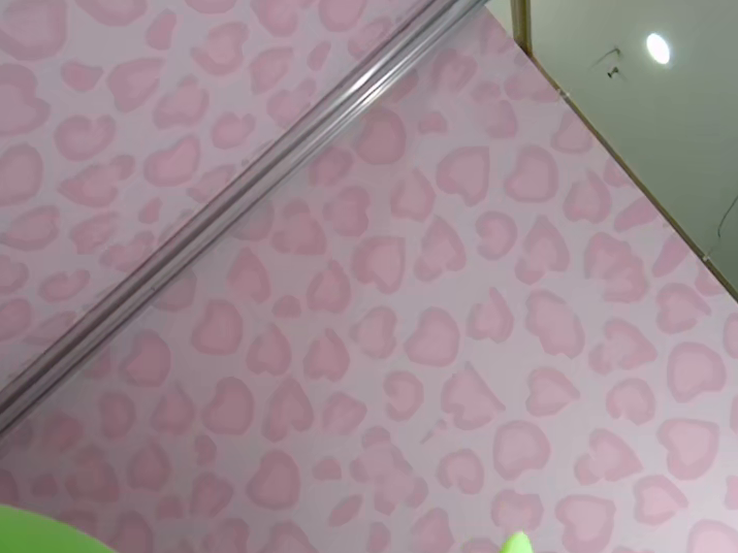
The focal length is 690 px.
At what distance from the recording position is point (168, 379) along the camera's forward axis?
0.944 metres

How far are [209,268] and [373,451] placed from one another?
0.315 meters

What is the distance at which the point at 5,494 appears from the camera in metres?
0.958

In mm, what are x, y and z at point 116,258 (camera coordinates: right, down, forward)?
(-302, -12, 912)

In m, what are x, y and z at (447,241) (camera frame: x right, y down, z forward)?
(0.103, -0.037, 0.901)

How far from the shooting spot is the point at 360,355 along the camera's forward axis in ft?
2.933

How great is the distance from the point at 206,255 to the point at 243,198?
0.291 feet

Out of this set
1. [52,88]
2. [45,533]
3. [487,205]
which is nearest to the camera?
[45,533]

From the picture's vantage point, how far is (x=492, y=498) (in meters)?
0.815

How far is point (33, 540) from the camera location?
5.62 inches

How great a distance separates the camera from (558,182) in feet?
2.905

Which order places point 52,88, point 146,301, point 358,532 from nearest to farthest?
point 52,88 → point 358,532 → point 146,301

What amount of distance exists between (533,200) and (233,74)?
0.374 meters

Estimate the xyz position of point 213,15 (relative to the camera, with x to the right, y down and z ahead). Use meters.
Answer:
(-0.146, -0.231, 0.755)

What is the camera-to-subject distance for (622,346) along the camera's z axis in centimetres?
82.2

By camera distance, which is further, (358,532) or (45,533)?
(358,532)

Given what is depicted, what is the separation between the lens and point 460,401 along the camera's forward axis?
2.795ft

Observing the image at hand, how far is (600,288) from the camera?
84.4 centimetres

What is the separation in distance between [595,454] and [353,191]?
442mm

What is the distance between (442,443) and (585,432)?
17.8 cm

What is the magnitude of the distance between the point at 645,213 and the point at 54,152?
2.149 ft

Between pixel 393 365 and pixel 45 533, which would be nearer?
pixel 45 533
